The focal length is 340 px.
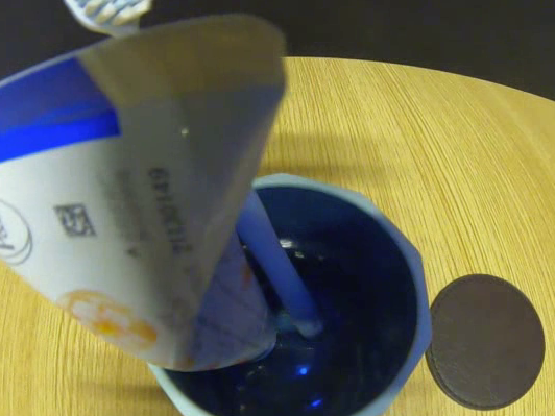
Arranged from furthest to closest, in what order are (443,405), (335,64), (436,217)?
(335,64) → (436,217) → (443,405)

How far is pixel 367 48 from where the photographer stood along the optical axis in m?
0.333

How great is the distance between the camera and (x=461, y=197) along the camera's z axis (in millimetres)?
265

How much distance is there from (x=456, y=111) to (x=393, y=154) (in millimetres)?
134

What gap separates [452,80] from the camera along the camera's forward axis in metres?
0.369

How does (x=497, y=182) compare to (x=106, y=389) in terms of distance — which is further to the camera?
(x=497, y=182)

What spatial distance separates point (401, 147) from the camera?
11.69 inches

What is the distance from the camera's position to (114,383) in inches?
6.83

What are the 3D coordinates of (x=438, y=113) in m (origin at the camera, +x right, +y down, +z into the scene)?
(0.175, -0.128, 0.329)

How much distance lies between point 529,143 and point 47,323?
54.1 centimetres

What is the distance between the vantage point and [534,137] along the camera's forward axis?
0.330 m

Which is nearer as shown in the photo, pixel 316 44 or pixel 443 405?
pixel 443 405

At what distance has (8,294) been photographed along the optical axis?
0.212m

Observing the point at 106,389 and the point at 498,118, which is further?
the point at 498,118

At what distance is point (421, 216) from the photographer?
25.3 cm

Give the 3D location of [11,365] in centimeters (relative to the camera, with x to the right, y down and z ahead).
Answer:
(-21.8, 12.9, 17.6)

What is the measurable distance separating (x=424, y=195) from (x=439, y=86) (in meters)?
0.204

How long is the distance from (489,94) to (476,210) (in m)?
0.240

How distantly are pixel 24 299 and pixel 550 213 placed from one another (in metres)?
0.501

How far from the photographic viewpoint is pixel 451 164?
28.8cm

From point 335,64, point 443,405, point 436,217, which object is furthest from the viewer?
point 335,64

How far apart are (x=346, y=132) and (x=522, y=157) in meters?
0.210

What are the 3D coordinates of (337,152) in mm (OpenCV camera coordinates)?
(53, -57, 293)
